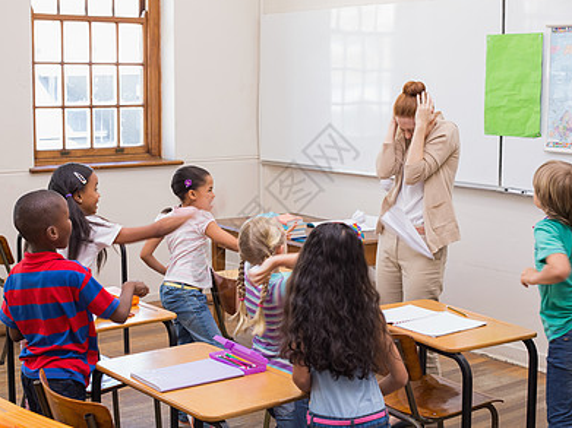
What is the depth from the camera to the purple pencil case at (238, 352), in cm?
262.9
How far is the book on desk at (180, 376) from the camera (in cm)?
252.9
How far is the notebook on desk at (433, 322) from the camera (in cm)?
317.2
